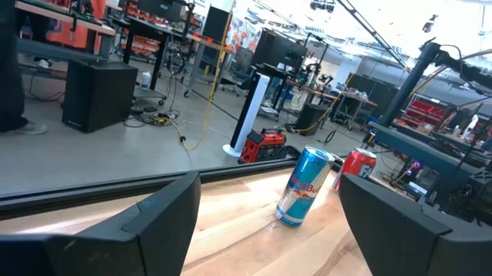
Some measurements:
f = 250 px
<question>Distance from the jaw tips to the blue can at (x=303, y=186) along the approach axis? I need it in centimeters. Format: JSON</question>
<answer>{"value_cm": 24.7}</answer>
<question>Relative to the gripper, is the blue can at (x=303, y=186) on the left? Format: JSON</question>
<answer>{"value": false}</answer>
